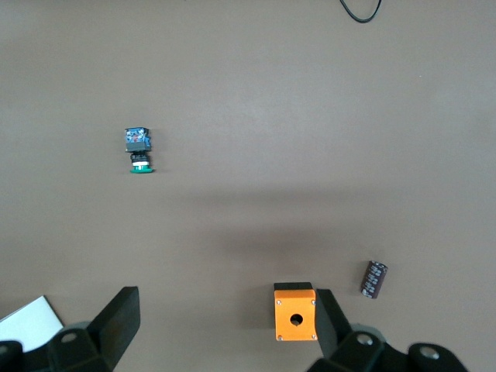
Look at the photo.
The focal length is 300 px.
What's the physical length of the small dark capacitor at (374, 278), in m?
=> It comes to about 0.065 metres.
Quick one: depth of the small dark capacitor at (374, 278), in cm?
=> About 53.5 centimetres from the camera.
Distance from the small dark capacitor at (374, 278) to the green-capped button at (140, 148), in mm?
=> Looks like 473 millimetres.
